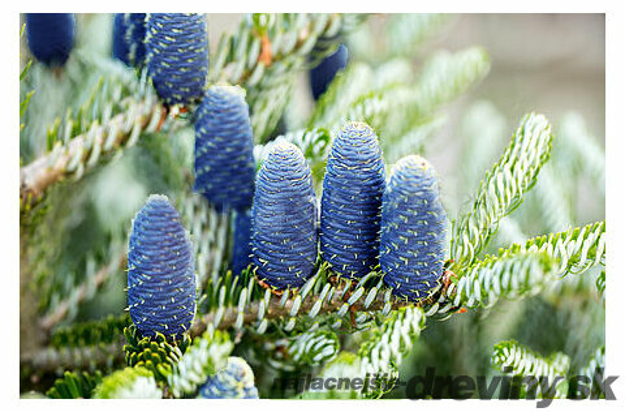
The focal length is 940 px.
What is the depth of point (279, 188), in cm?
34.6
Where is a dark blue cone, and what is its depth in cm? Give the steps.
Pixel: (352, 202)
Edge pixels: (348, 277), (357, 123)
Span in pixels = √((357 - 348)² + (277 - 123)²) = 154 px
Physical span ≈ 5.7 cm
Distance from the camera = focal length × physical span / span in pixels = 940 × 5.7 / 154 = 34.8 cm
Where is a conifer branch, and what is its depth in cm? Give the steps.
Pixel: (298, 301)
Edge pixels: (197, 317), (436, 296)
Span in pixels = √((436 - 197)² + (317 - 296)²) = 240 px
Physical span ≈ 9.4 cm
Distance from the camera = focal length × physical span / span in pixels = 940 × 9.4 / 240 = 36.8 cm
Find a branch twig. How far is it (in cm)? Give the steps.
Pixel: (87, 149)
Edge pixels: (20, 191), (159, 104)
Span in pixels = √((159 - 20)² + (191 - 104)²) = 164 px
Physical span ≈ 6.8 cm
Distance from the camera = focal length × physical span / span in pixels = 940 × 6.8 / 164 = 39.0 cm
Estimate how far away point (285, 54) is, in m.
0.423
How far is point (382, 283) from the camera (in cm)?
35.5
